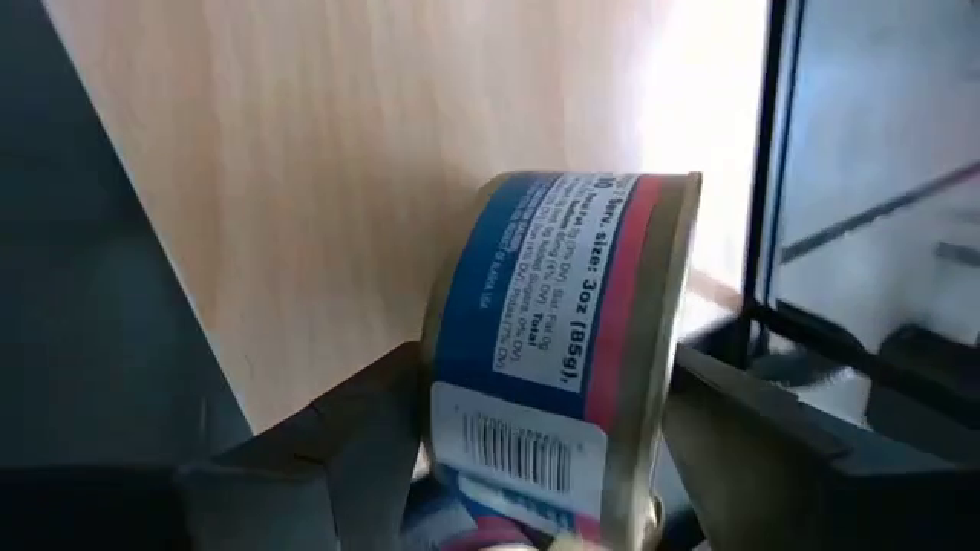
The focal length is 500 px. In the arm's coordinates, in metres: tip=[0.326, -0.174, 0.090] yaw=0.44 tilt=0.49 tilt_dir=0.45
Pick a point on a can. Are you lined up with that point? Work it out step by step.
Can: pixel (559, 368)
Going straight down, the gripper lands at: (548, 361)
Offset right in the picture ≈ -0.012 m (measured parallel to the ground, though from here the point appears right of the landing spot)
Offset up in the picture ≈ 0.014 m
Picture right, in the arm's axes = (cos(yaw), sin(yaw)) = (cos(0.44), sin(0.44)) = (0.905, 0.426)
Picture up, in the arm's axes = (-sin(yaw), cos(yaw)) = (-0.426, 0.905)
Move = offset right × picture right + offset up × picture up = -0.012 × (0.905, 0.426) + 0.014 × (-0.426, 0.905) = (-0.017, 0.008) m
Goal = tip + move = (0.326, -0.174) + (-0.017, 0.008) = (0.309, -0.166) m
Length of the move = √((-0.017)² + 0.008²) = 0.019 m
Lined up (within 0.02 m)? 0.019 < 0.02, so yes
